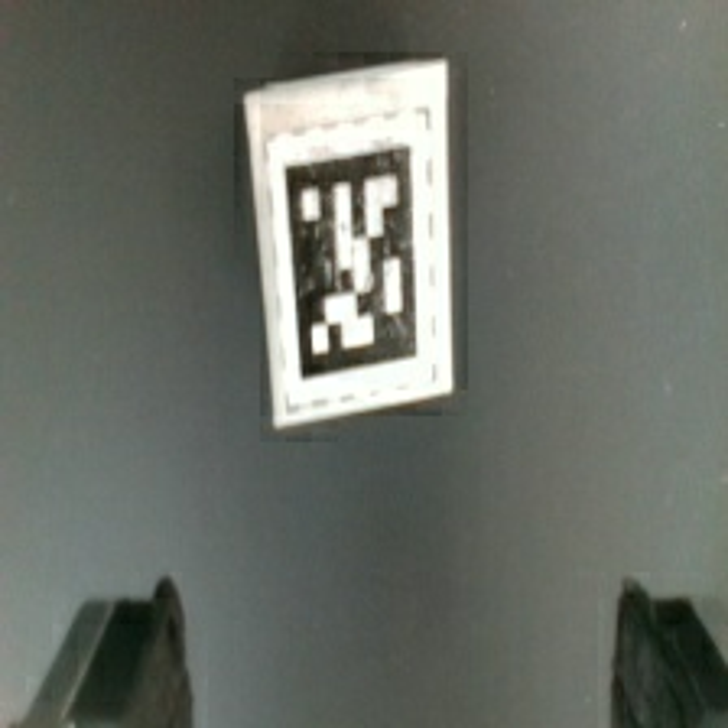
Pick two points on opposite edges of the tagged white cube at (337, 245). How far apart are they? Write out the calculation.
Actual size ≈ 3.0 cm
Edge pixels: (262, 252), (446, 235)
Size in the image = √((446 − 262)² + (252 − 235)²) = 185 px
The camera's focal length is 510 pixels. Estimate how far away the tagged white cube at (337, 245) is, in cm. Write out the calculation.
Distance = focal length × actual size ÷ size in the image = 510 × 3.0 ÷ 185 = 8.3 cm
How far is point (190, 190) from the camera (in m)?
0.11
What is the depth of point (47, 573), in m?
0.12
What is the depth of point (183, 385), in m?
0.12
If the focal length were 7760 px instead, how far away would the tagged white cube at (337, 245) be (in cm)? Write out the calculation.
Distance = focal length × actual size ÷ size in the image = 7760 × 3.0 ÷ 185 = 125.8 cm
